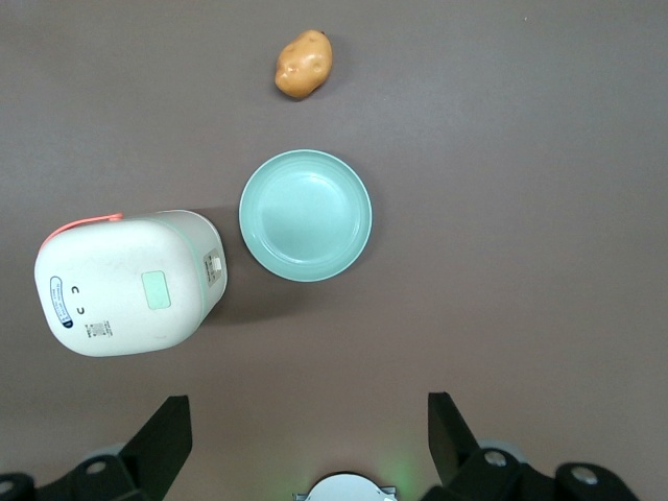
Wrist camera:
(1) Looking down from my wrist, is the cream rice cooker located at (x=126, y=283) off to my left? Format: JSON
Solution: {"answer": true}
